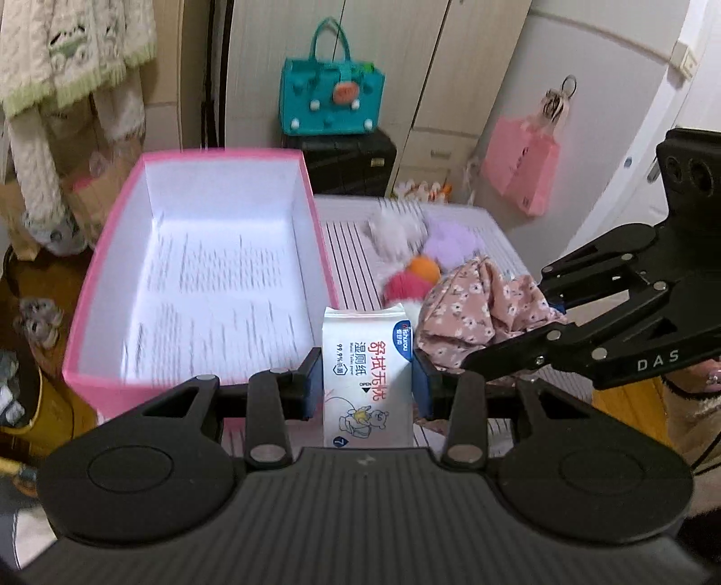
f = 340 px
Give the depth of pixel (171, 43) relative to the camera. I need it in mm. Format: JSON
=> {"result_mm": 765}
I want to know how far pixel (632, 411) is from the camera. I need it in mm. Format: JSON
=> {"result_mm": 1090}
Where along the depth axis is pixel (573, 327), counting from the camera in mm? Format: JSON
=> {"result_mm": 133}
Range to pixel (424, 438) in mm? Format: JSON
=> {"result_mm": 294}
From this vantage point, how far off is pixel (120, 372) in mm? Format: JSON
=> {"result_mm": 247}
